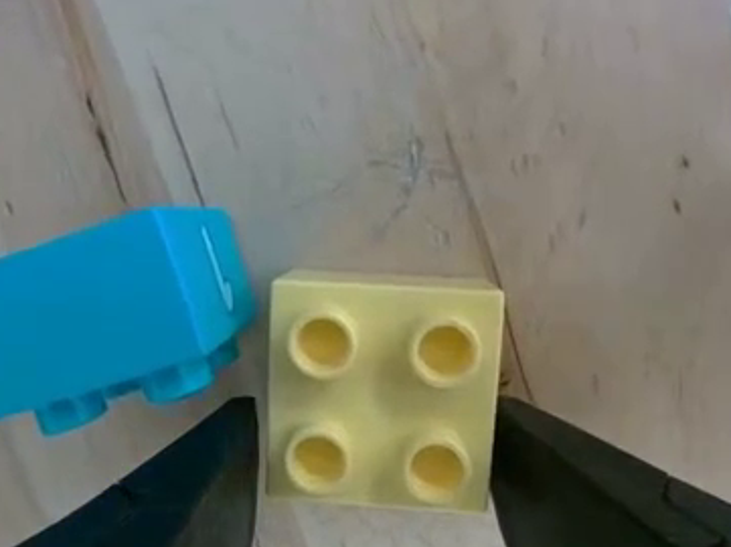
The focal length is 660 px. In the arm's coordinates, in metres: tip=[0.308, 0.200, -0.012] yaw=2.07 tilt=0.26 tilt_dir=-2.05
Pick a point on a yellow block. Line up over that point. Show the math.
Yellow block: at (383, 389)
Where the gripper would land: (389, 433)
Gap right in the image ≈ 0.000 m
Gap up in the image ≈ 0.013 m
Image right, in the arm's axes = (cos(yaw), sin(yaw)) = (cos(2.07), sin(2.07)) = (-0.479, 0.878)
Image up, in the arm's axes = (-sin(yaw), cos(yaw)) = (-0.878, -0.479)
Move = gap right × image right + gap up × image up = 0.000 × (-0.479, 0.878) + 0.013 × (-0.878, -0.479) = (-0.011, -0.006) m
New position = tip + move = (0.308, 0.200) + (-0.011, -0.006) = (0.297, 0.194) m
Distance to move = √((-0.011)² + (-0.006)²) = 0.013 m
Already lined up (within 0.02 m)? 0.013 < 0.02, so yes
